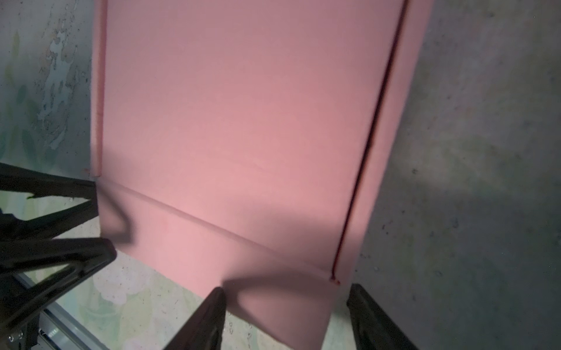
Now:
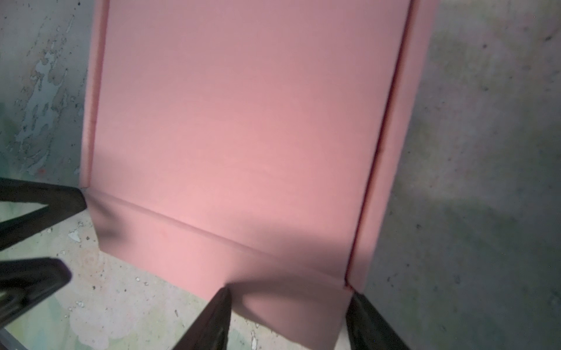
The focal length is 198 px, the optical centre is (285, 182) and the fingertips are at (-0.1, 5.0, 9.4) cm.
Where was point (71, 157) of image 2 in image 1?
[85, 130]
